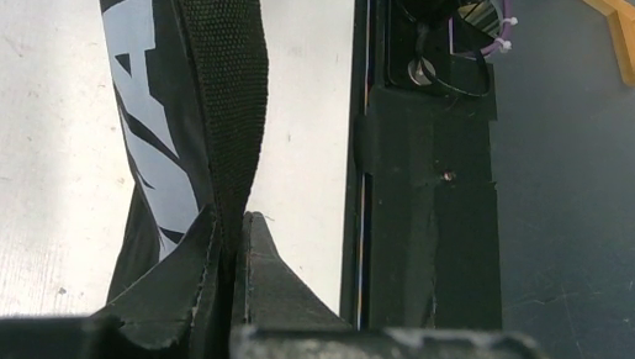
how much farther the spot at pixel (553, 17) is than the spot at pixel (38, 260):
10.2 inches
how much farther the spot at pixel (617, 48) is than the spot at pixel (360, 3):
4.8 inches
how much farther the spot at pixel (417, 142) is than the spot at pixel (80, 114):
4.6 inches
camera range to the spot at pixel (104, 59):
16.8 inches
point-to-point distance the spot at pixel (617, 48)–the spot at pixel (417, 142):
12.2 inches
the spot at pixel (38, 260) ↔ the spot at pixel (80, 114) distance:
4.7 inches
